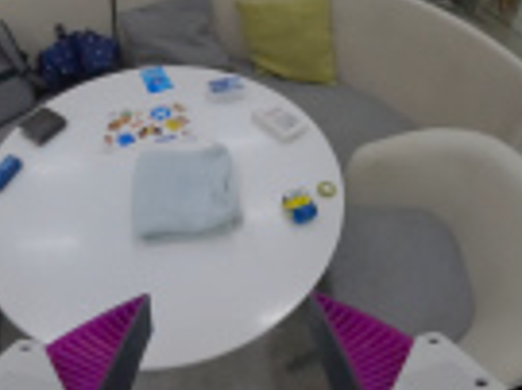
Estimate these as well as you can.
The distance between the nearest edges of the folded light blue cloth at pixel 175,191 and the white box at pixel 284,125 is 0.126 meters.
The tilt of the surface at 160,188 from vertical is 86°.
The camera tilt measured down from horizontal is 49°.
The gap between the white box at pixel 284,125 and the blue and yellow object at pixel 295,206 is 0.160 meters.
